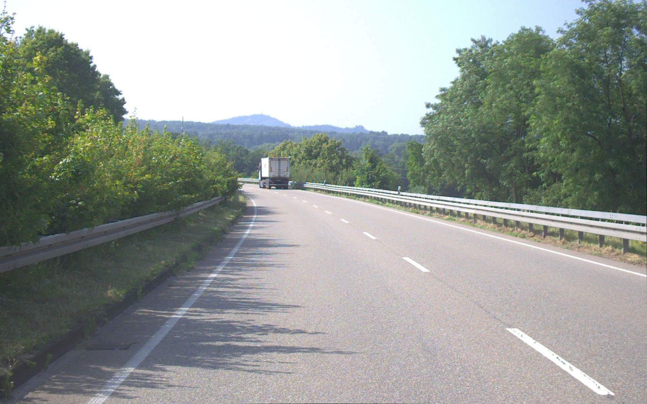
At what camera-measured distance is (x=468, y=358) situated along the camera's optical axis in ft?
34.2

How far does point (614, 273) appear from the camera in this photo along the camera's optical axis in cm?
2035

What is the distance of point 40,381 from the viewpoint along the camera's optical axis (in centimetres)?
904

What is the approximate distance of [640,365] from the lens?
33.2 ft

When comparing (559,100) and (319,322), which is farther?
(559,100)

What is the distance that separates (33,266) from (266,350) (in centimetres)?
339

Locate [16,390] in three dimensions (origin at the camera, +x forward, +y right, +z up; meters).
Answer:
(8.19, -2.16, -1.36)

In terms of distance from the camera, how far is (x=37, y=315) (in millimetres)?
11196

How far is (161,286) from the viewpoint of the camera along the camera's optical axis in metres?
16.3

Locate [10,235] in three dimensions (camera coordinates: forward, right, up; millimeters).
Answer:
(11022, -2966, -357)

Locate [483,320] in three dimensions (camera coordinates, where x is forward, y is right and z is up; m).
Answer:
(13.39, 1.88, -1.41)

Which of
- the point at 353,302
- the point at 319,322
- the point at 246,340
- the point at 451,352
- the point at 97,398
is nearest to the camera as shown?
the point at 97,398

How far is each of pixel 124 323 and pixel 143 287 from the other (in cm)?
231

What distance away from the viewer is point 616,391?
346 inches

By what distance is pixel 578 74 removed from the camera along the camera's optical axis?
231 ft

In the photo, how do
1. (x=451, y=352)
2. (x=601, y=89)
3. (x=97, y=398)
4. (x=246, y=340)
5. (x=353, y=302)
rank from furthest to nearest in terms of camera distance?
(x=601, y=89) > (x=353, y=302) > (x=246, y=340) > (x=451, y=352) > (x=97, y=398)

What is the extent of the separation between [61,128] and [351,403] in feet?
21.7

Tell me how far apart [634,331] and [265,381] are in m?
5.11

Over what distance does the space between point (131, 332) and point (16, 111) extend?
8.30ft

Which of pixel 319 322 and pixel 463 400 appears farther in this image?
pixel 319 322

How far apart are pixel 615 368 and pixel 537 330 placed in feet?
8.93

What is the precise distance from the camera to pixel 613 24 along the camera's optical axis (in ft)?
240
